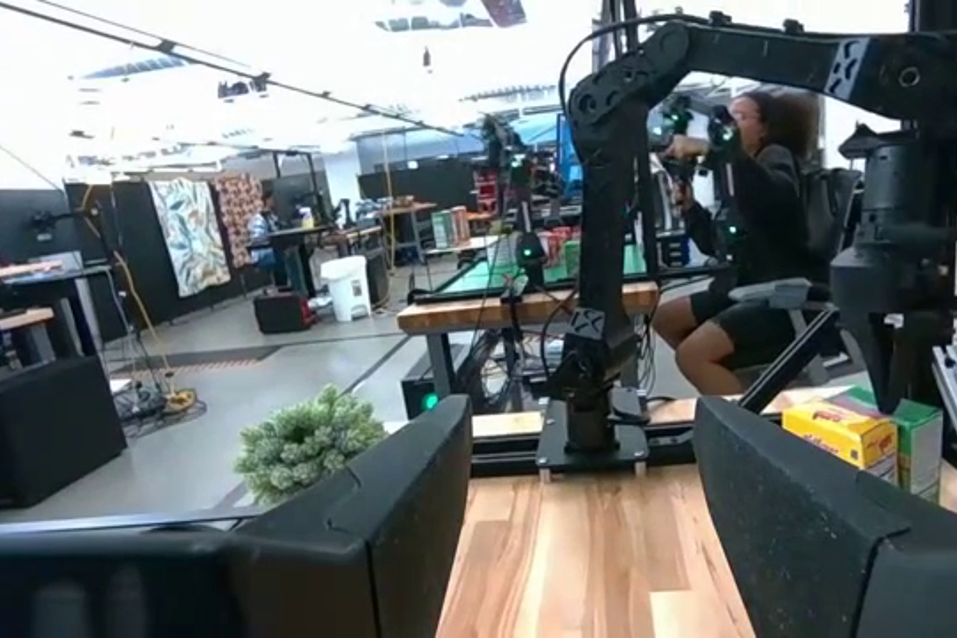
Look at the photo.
From the tips of the fingers, how far forward along the approach axis is the yellow box near 856,435? Reply in plain English. Approx. 10.8 inches.
Where's the yellow box near 856,435 relative to the claw, left or right? Reply in plain English. I'm going with right.
on the wrist cam picture how far up or down is the yellow box near 856,435 from where the fingers aim
Reply in plain English. Roughly 6.5 inches down.
